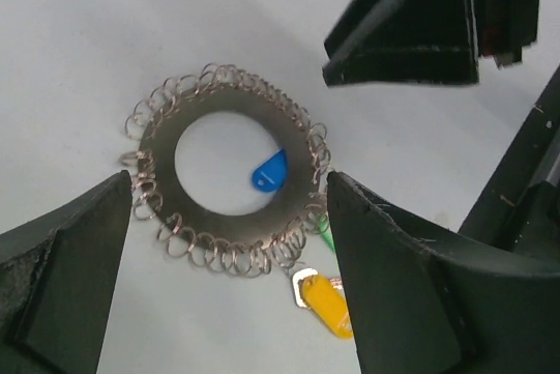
Scanning the photo bottom row first and moving up, which gets encountered earlier, the metal disc or the yellow key near (322, 295)? the yellow key
Which is safer from a crop that removes the top part of the photo, the metal disc or the yellow key near (322, 295)? the yellow key
